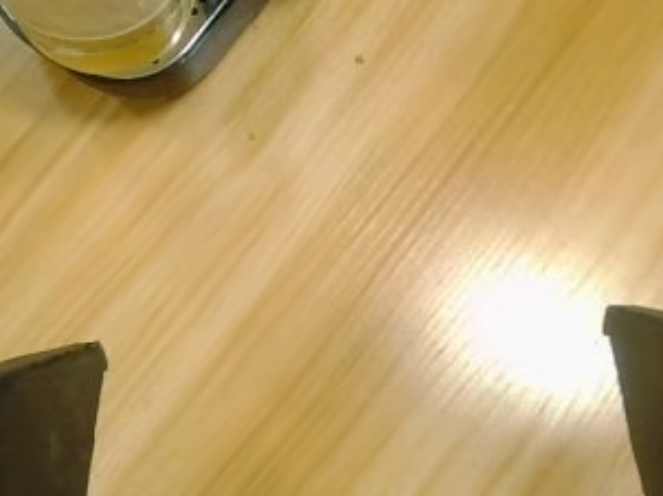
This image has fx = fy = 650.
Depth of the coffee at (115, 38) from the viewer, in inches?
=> 9.6in.
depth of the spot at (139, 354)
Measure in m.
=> 0.251m.
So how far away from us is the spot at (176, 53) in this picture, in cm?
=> 26.1cm.
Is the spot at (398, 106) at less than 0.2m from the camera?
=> No.
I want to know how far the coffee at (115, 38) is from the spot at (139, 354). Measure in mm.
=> 110mm.
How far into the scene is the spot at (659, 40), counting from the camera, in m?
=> 0.306m.
